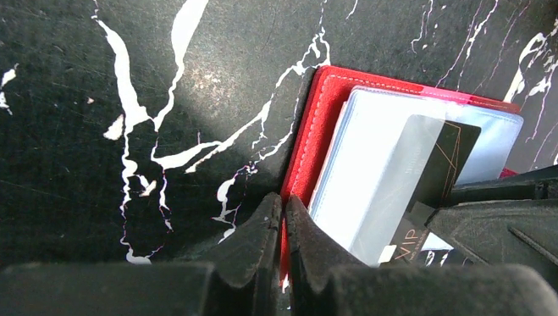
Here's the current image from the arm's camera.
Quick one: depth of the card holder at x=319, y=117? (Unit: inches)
5.4 inches
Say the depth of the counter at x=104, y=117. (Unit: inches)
4.0 inches
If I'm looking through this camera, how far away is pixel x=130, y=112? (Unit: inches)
4.1 inches
